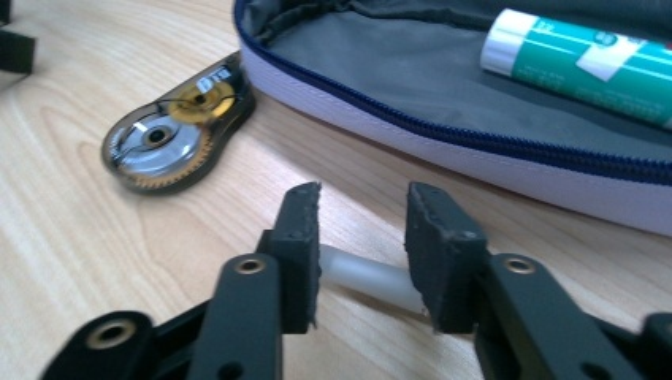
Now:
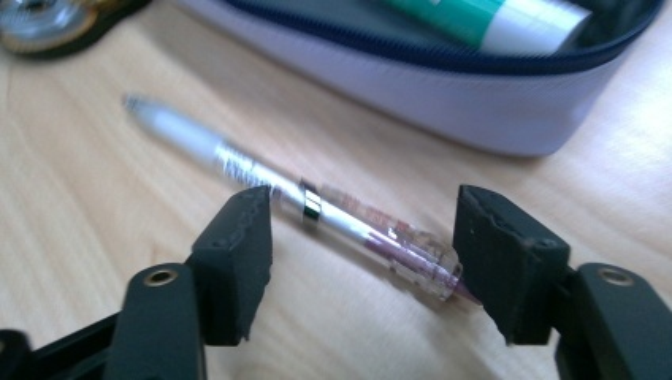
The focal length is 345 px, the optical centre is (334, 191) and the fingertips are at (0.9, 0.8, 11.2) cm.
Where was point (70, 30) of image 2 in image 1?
[194, 158]
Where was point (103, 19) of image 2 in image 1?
[221, 137]
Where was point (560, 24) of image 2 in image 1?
out of view
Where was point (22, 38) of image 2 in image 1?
[149, 176]
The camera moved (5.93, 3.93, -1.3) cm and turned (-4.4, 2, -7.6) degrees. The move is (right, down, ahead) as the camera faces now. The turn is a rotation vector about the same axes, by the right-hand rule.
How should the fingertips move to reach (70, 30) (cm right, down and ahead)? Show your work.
Match in image 1: (194, 158)
Lens distortion: small
Corrected for the turn = (194, 158) rotated by (4.4, -2, 7.6) degrees = (185, 111)
Parallax in x = 185 - 70 = 115 px
Pixels from centre = 185 - 334 = -149 px
Depth = (focal length · move right - pixels from centre · move ahead) / parallax = (345 · 5.93 - (-149) · (-1.3)) / 115 = (2045.85 - 193.7) / 115 = 1852.15 / 115 = 16.1 cm
Right of the camera = (x - centre x) · depth / focal length = (70 - 334) · 16.1 / 345 = -12.3 cm
Down from the camera = (y - centre y) · depth / focal length = (30 - 191) · 16.1 / 345 = -7.5 cm
Offset = (right, down, depth) - fingertips = (-12.3, -7.5, 16.1) - (0.9, 0.8, 11.2) = (-13.2, -8.3, 4.9) cm
Between the fingers? no
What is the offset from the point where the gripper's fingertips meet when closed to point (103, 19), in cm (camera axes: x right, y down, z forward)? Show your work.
Match in image 1: (221, 137)
Lens distortion: small
Corrected for the turn = (221, 137) rotated by (4.4, -2, 7.6) degrees = (216, 93)
Parallax in x = 216 - 103 = 113 px
Pixels from centre = 216 - 334 = -118 px
Depth = (focal length · move right - pixels from centre · move ahead) / parallax = (345 · 5.93 - (-118) · (-1.3)) / 113 = (2045.85 - 153.4) / 113 = 1892.45 / 113 = 16.7 cm
Right of the camera ≈ -11.3 cm
Down from the camera ≈ -8.4 cm
Offset = (right, down, depth) - fingertips = (-11.3, -8.4, 16.7) - (0.9, 0.8, 11.2) = (-12.2, -9.2, 5.5) cm
Between the fingers? no
